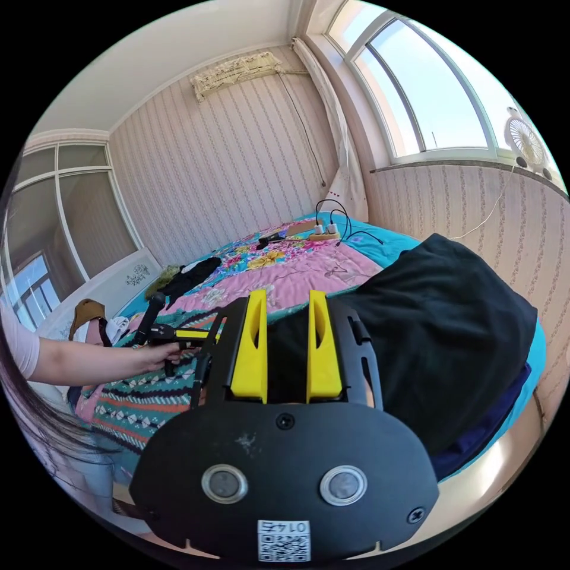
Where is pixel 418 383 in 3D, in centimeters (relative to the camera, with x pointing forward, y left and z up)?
(9.9, -11.0, -7.6)

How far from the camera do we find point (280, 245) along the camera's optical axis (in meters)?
1.07

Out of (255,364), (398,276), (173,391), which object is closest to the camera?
(255,364)

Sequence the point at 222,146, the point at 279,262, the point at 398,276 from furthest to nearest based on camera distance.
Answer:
the point at 222,146 > the point at 279,262 > the point at 398,276

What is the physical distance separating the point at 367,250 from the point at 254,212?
58.29 inches

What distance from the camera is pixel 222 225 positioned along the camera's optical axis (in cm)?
178.0

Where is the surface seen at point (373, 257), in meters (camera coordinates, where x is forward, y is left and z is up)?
(0.563, -0.325, 0.121)

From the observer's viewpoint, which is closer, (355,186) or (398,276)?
(398,276)

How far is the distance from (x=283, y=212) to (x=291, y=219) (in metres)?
0.12

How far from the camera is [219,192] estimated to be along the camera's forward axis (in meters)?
1.58

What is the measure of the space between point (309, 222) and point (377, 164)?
2.864 feet

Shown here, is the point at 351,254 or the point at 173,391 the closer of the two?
the point at 173,391

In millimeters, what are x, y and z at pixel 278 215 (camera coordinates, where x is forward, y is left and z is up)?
(1772, 76, 842)

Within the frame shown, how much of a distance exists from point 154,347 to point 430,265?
53.7 centimetres

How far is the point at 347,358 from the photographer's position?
6.8cm

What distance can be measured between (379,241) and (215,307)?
733mm

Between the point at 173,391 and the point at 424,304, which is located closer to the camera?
the point at 424,304

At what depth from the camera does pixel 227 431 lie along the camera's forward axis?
1.57 inches

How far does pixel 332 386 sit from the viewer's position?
2.31 inches

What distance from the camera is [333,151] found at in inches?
54.55

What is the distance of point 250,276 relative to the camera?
31.07 inches

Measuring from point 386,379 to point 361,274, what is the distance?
17.52 inches

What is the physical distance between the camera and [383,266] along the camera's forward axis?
0.50 meters
